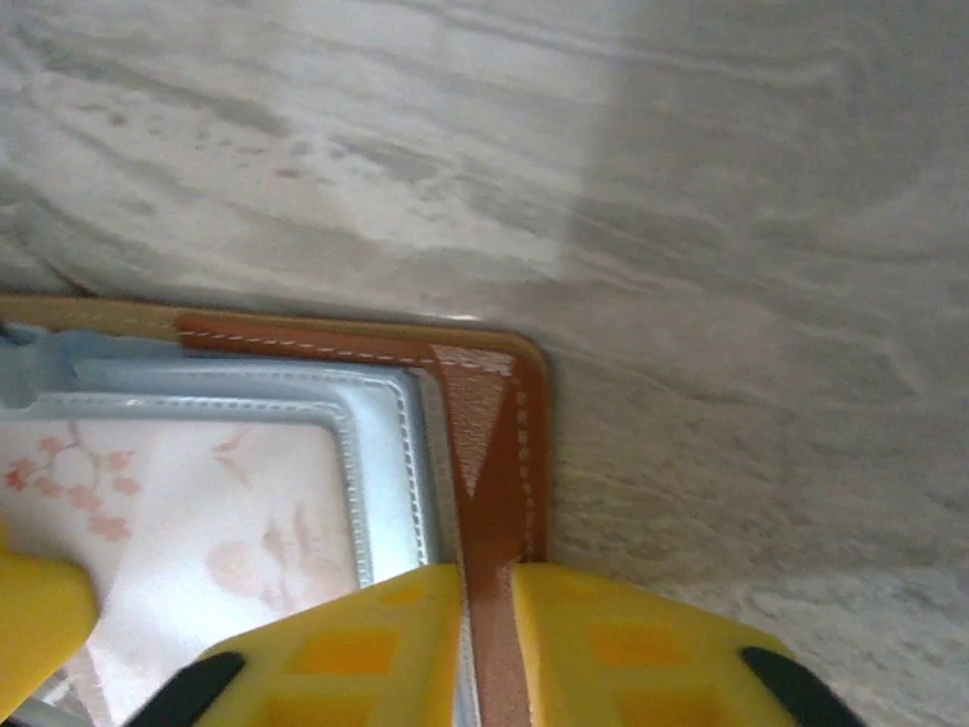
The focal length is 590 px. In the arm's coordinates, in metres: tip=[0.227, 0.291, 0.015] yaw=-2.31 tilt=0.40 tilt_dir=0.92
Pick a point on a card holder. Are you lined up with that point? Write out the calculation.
Card holder: at (498, 455)
Where the gripper would land: (493, 588)
Gap right in the picture ≈ 0.001 m
Gap up in the picture ≈ 0.025 m
Picture right, in the arm's axes = (cos(yaw), sin(yaw)) = (cos(-2.31), sin(-2.31)) = (-0.674, -0.739)
Picture up, in the arm's axes = (-sin(yaw), cos(yaw)) = (0.739, -0.674)
Move = gap right × picture right + gap up × picture up = 0.001 × (-0.674, -0.739) + 0.025 × (0.739, -0.674) = (0.018, -0.018) m
Target = tip + move = (0.227, 0.291) + (0.018, -0.018) = (0.245, 0.273) m
Distance to move = √(0.018² + (-0.018)²) = 0.025 m
Lined up (within 0.02 m)? 0.025 ≥ 0.02, so no
